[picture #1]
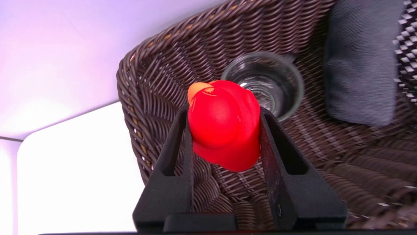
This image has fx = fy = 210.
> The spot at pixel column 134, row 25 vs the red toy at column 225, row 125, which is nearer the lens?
The red toy at column 225, row 125.
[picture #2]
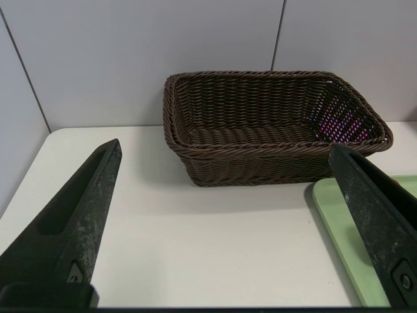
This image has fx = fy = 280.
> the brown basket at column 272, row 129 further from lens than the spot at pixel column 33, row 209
Yes.
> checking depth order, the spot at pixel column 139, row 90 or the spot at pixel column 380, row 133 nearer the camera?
The spot at pixel column 380, row 133.
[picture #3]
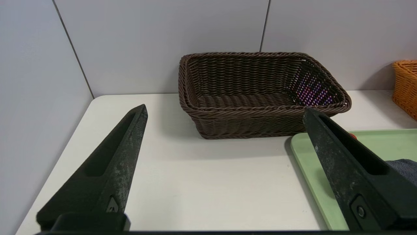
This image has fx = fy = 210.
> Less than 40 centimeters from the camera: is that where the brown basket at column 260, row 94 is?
No.
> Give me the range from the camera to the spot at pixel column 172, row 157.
38.1 centimeters.
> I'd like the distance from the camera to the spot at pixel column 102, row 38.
42.8 centimeters.
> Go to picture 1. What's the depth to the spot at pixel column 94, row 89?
25.0 centimeters.
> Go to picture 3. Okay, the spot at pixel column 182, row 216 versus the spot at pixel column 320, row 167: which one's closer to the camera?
The spot at pixel column 182, row 216.
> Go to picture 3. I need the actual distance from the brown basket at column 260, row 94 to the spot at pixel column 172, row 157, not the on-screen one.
27.0 centimeters.
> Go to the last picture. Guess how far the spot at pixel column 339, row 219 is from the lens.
30.0 centimeters.
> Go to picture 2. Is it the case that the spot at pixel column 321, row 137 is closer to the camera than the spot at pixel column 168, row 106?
No.
